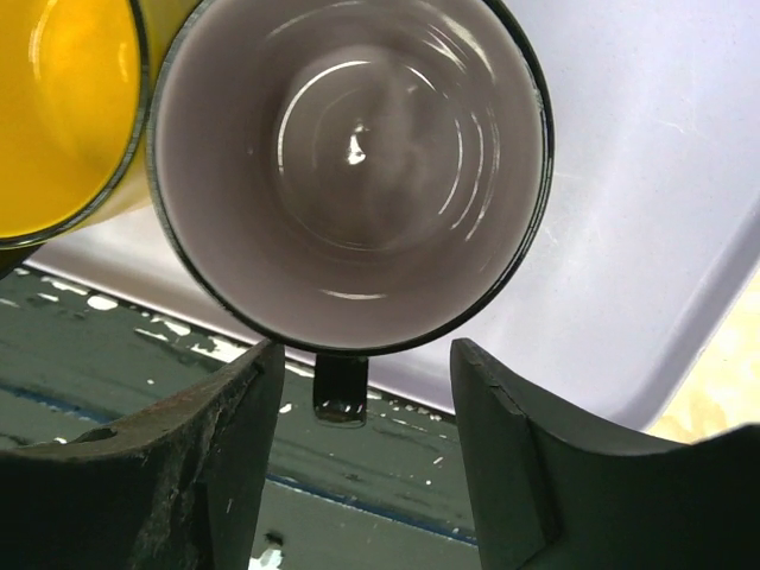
Give the horizontal offset in the image from the fingertips to the yellow cup at pixel (80, 59). Answer in metres.
0.103 to the left
What is the forward (approach-axis) distance from the jaw tips to the yellow cup at pixel (80, 59), in metres? Digits only.
0.088
